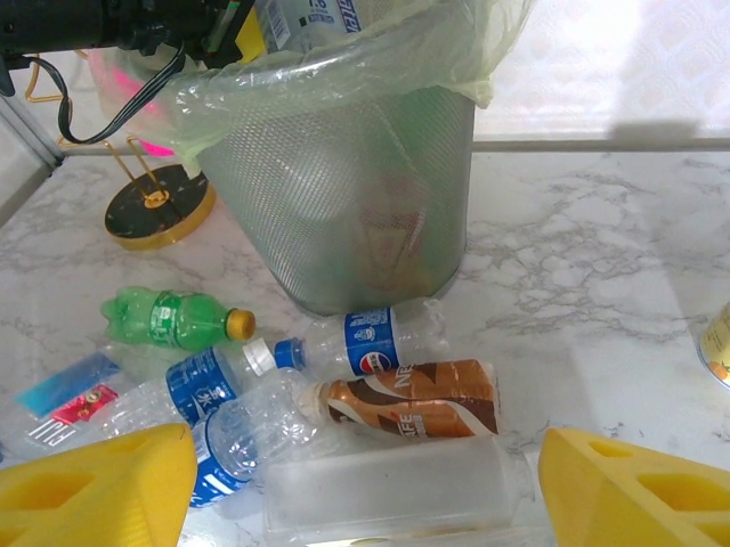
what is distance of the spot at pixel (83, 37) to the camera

Roughly 20.9 cm from the viewpoint.

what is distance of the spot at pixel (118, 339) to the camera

Roughly 45.2 cm from the viewpoint.

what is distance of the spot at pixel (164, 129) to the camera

Roughly 26.3 cm from the viewpoint.

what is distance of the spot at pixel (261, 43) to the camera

Roughly 31.4 cm from the viewpoint.

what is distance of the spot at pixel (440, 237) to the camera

Roughly 38.4 cm from the viewpoint.

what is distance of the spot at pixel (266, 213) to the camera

Roughly 33.0 cm from the viewpoint.

